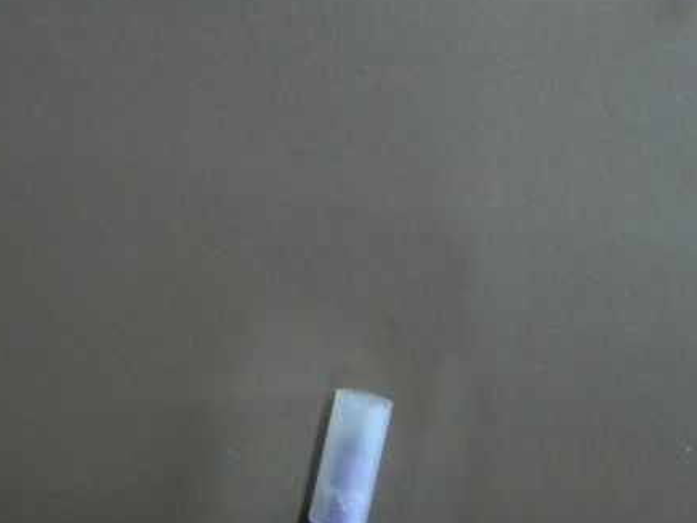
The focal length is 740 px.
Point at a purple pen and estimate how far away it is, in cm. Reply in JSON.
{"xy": [358, 429], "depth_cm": 19.6}
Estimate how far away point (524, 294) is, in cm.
21.0
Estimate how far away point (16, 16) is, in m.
0.194
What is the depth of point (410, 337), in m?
0.207
